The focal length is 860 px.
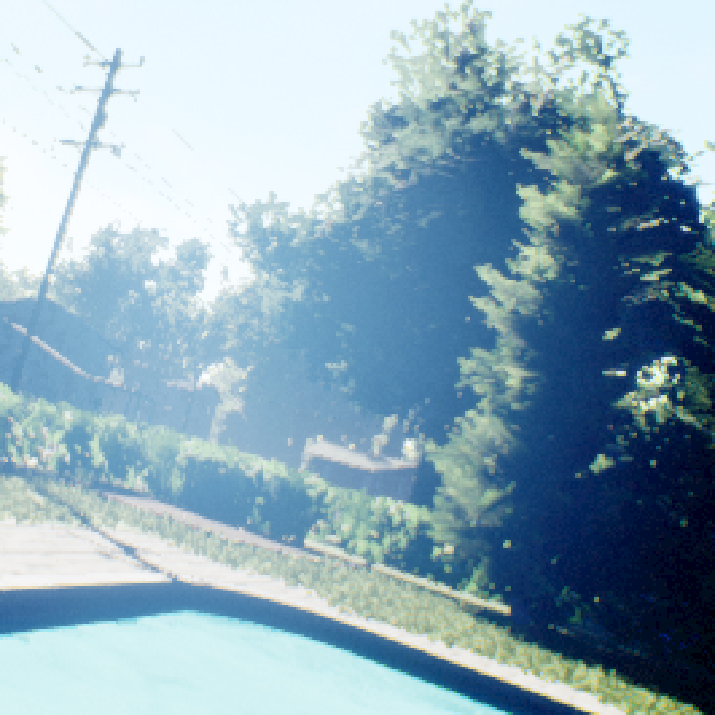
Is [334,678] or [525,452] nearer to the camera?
[334,678]

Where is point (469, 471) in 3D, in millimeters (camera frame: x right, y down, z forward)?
(2228, 2390, 20851)

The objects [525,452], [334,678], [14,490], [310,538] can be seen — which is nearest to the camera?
[334,678]

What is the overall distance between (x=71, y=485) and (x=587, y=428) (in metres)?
11.8

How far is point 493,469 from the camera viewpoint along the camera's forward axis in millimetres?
22275

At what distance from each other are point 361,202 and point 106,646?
89.7 feet

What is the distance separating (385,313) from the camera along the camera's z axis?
3552 centimetres

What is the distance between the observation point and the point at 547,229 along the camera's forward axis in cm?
2253

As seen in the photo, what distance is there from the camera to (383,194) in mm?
35790

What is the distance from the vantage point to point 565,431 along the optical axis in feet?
66.7

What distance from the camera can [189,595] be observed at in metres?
12.3

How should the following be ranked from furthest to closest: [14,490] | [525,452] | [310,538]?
[310,538] > [525,452] > [14,490]

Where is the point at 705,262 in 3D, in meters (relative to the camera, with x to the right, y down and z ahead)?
(7.53, -2.36, 21.56)

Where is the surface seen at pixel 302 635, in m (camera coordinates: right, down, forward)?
(-0.95, 3.93, 13.28)

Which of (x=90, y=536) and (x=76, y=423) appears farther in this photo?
(x=76, y=423)

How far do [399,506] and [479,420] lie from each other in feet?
12.2

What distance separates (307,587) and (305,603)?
203 cm

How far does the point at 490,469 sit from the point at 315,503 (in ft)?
17.1

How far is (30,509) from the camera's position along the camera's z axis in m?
14.0

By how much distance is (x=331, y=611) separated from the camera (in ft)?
46.0

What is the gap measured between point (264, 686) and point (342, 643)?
127 cm

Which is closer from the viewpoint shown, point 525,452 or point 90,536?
point 90,536

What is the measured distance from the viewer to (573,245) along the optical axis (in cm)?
2201
